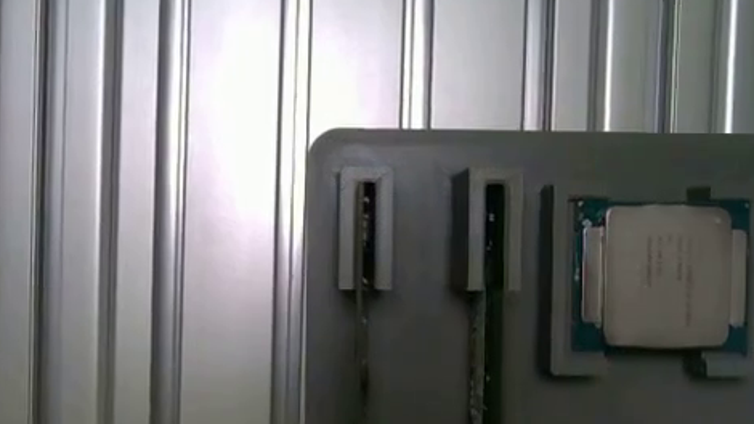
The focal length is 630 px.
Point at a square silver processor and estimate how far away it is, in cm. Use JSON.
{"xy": [668, 289], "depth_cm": 18.6}
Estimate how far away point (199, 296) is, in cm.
20.6
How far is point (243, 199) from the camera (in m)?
0.206
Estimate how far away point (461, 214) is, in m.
0.187
